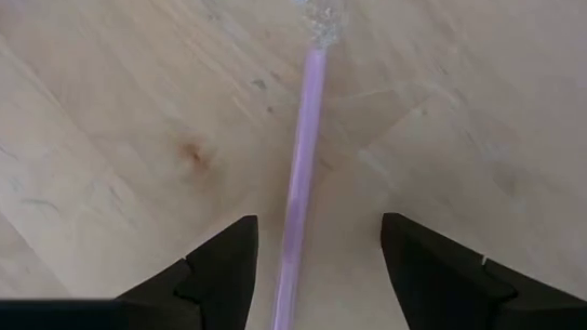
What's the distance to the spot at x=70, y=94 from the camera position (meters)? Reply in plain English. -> The estimated depth of the spot at x=70, y=94 from the camera is 0.114 meters.
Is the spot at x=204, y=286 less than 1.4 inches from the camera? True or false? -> false
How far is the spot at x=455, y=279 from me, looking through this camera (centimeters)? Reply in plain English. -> From the viewpoint of this photo, the spot at x=455, y=279 is 6.8 centimeters away.
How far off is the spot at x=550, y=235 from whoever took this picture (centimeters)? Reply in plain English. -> The range from the camera to the spot at x=550, y=235 is 10.2 centimeters.
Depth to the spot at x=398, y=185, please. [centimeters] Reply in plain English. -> The spot at x=398, y=185 appears at a camera distance of 10.6 centimeters.
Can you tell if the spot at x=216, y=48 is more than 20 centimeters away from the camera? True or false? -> false
